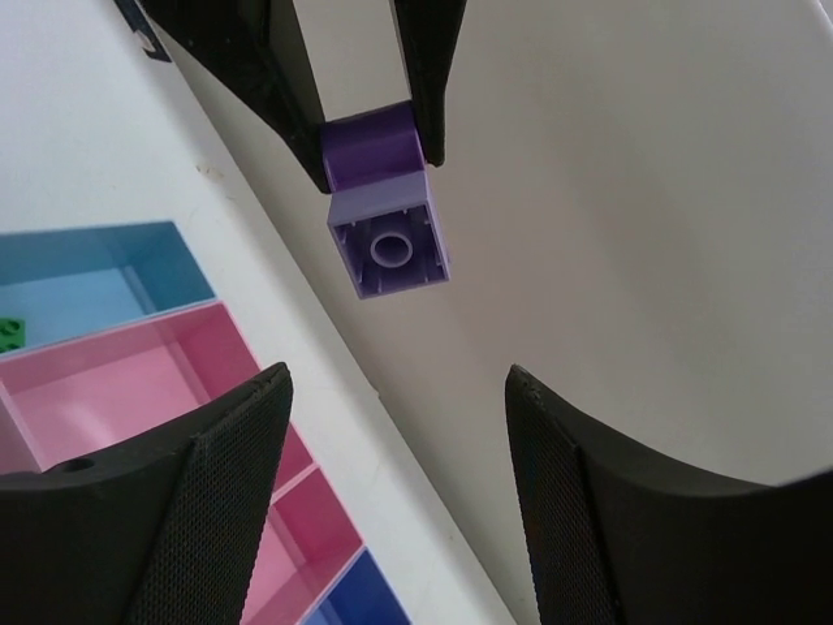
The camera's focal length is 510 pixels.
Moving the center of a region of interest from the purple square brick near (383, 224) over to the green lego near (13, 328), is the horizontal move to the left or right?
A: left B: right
A
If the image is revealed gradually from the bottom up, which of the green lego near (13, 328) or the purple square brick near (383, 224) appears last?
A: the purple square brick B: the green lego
A
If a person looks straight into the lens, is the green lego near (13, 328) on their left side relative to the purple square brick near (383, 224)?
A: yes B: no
B
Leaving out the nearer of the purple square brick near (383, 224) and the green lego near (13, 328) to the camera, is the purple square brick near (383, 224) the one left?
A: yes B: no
B
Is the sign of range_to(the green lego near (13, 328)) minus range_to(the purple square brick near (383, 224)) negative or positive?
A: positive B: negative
A
